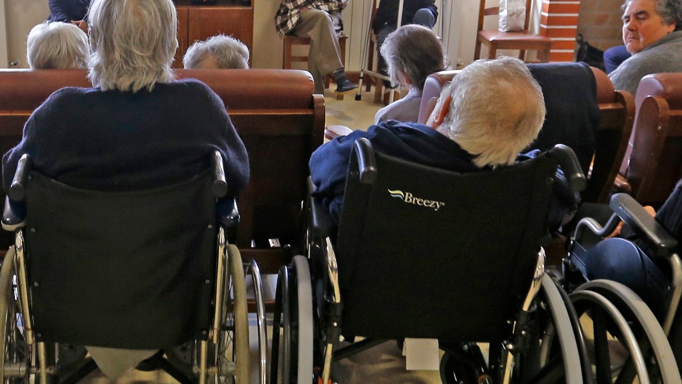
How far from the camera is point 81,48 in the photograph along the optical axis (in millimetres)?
2258

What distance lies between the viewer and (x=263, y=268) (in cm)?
232

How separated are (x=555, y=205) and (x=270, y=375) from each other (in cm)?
72

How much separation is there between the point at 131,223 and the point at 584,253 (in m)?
1.08

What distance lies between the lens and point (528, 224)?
1643 millimetres

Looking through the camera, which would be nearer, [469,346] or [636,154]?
[469,346]

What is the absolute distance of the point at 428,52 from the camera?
2661mm

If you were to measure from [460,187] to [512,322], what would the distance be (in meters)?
0.34

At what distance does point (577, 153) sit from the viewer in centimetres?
244

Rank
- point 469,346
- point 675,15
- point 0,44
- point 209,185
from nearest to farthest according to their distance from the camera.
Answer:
point 209,185
point 469,346
point 675,15
point 0,44

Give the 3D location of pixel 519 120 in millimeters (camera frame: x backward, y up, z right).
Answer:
(-1637, 135, 318)

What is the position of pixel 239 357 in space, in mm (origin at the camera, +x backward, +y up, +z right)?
(-1558, -318, -197)

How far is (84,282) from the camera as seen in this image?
5.02ft

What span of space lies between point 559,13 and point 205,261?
5.01 meters

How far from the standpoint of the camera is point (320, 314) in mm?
1767

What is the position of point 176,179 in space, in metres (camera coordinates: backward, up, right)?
(-1.58, 0.03, -0.33)

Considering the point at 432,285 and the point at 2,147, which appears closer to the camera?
the point at 432,285

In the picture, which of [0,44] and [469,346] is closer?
[469,346]

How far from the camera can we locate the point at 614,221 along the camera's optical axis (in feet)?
6.19

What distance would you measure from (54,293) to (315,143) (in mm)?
874

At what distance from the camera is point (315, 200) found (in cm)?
183

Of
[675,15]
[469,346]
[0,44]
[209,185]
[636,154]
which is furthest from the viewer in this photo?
[0,44]

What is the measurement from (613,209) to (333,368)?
0.86 metres
